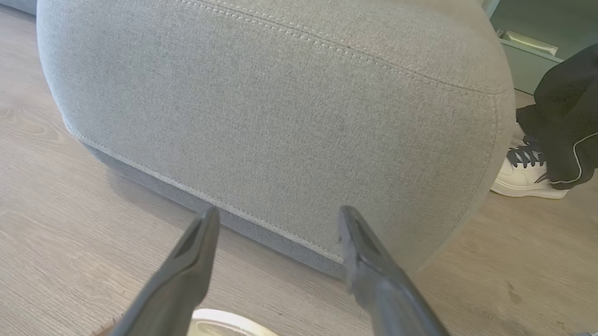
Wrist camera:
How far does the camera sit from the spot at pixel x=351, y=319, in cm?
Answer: 42.0 cm
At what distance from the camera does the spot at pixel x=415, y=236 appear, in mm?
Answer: 307 mm
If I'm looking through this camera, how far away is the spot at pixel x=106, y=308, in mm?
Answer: 354 mm
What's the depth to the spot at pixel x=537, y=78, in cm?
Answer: 132.0 cm
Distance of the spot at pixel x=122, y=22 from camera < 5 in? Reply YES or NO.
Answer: NO
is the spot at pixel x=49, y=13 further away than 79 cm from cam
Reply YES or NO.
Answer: NO
